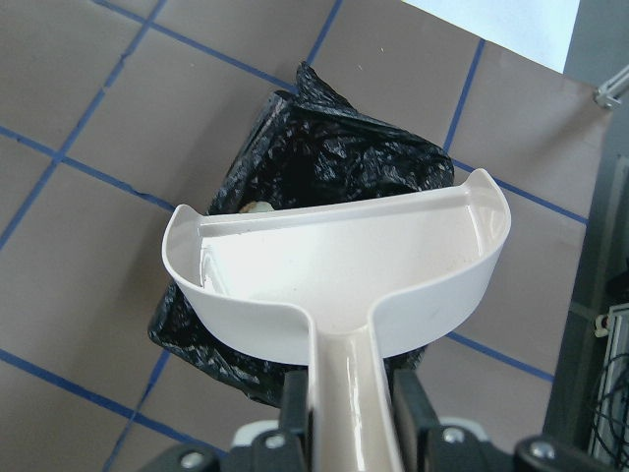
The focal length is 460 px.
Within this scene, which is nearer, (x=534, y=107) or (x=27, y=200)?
(x=27, y=200)

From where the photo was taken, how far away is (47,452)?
50.0 centimetres

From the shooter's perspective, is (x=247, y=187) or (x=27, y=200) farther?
(x=27, y=200)

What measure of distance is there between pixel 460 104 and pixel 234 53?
35.7 centimetres

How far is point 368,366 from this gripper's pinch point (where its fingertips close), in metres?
0.014

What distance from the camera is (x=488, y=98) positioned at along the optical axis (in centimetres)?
72.1

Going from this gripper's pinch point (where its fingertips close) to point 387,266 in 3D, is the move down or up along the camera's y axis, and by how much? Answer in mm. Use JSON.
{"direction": "up", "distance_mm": 41}

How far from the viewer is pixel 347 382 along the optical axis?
0.160m

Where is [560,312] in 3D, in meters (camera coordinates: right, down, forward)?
(0.330, 0.103, 0.618)

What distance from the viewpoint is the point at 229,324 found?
0.666ft

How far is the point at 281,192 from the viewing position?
0.555 m

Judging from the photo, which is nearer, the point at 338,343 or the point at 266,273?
the point at 338,343

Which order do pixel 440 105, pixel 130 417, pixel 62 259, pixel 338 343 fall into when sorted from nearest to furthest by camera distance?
pixel 338 343, pixel 130 417, pixel 62 259, pixel 440 105

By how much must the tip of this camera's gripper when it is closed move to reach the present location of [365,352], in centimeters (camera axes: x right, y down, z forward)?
(0.6, -1.6, 0.4)

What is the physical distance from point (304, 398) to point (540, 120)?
72.1 centimetres

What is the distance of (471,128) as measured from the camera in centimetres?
69.9

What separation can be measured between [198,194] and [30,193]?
0.699ft

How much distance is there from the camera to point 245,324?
0.197 meters

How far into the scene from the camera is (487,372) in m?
0.581

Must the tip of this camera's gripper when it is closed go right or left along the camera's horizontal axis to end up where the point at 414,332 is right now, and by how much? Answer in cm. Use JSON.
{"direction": "right", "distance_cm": 3.2}

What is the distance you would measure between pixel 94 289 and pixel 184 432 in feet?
0.668

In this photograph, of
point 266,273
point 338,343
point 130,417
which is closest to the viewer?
point 338,343

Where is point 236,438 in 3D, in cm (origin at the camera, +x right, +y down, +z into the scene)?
(-2.1, 5.2, 11.7)

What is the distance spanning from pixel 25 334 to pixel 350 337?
0.516m

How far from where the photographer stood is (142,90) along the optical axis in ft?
2.162

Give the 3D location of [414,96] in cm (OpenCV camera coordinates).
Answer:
(15.1, -21.5, 70.7)

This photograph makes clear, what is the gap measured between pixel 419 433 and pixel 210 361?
1.366 feet
